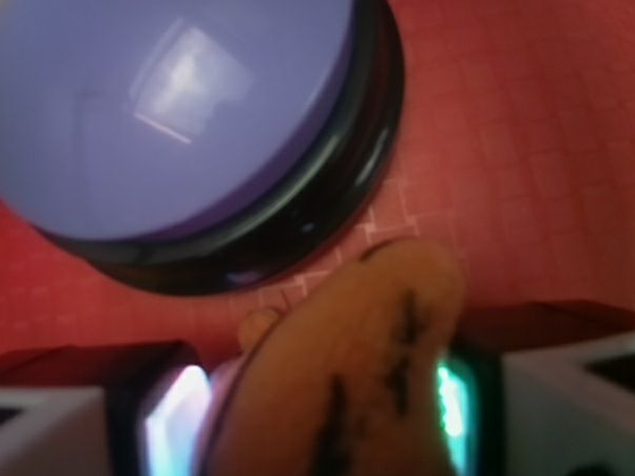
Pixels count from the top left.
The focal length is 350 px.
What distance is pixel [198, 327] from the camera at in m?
0.077
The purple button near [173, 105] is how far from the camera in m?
0.045
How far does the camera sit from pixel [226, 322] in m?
0.076
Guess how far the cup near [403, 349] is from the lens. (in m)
not in this picture
